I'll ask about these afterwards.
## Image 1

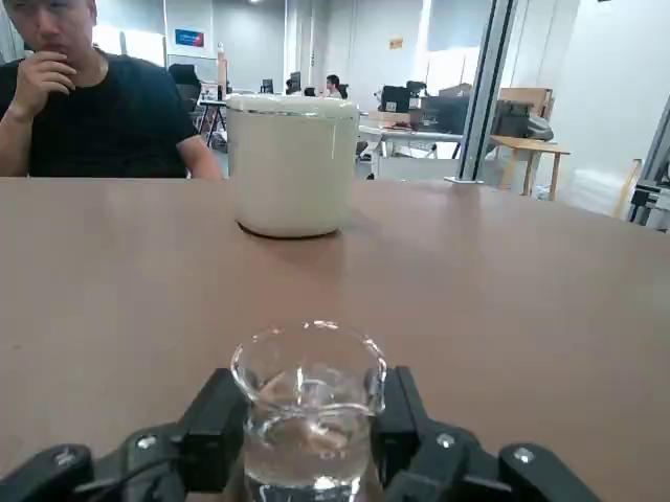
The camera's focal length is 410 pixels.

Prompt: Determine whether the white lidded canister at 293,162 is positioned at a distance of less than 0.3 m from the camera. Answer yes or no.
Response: no

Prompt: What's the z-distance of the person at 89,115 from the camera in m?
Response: around 1.012 m

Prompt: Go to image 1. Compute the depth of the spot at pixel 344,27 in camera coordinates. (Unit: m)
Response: around 6.008 m

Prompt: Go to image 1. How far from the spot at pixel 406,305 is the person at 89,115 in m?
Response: around 1.056 m

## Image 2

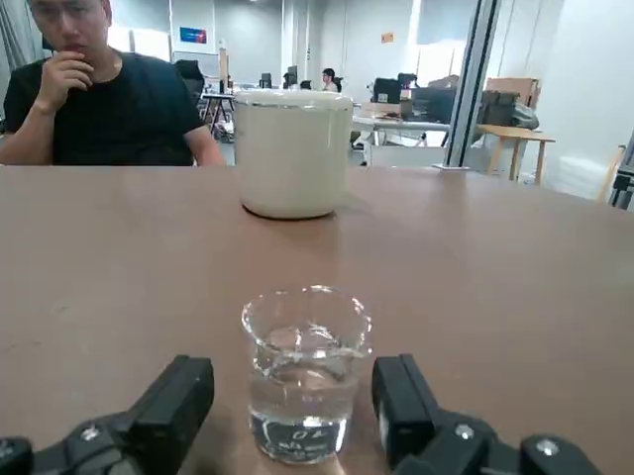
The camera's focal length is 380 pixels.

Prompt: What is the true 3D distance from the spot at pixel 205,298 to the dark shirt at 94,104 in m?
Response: around 1.020 m

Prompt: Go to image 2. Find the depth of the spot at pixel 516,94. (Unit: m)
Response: around 2.786 m

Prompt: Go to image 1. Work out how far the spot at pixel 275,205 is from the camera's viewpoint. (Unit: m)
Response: around 0.404 m

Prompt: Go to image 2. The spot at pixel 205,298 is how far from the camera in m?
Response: around 0.270 m

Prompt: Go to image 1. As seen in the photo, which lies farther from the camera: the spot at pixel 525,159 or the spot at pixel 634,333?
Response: the spot at pixel 525,159

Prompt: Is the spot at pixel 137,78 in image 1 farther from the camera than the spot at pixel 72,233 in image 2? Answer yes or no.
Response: yes

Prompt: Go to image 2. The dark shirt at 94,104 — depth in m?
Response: around 1.034 m

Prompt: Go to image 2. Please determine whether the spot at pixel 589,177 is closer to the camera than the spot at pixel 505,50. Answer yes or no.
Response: yes

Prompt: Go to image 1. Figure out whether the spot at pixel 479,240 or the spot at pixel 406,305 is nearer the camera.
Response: the spot at pixel 406,305

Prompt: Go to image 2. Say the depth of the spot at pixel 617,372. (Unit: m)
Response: around 0.224 m

